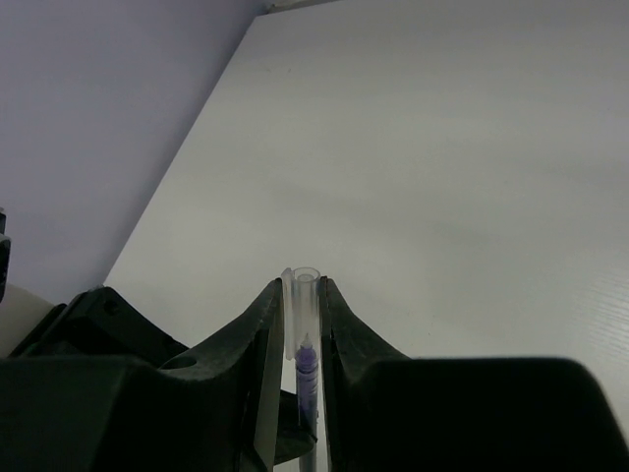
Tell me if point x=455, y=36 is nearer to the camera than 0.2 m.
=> no
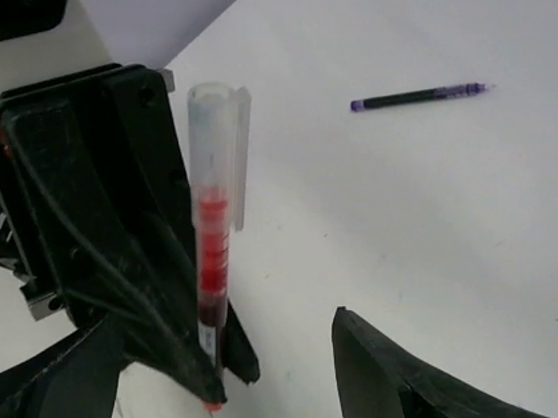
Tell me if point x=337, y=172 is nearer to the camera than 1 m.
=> yes
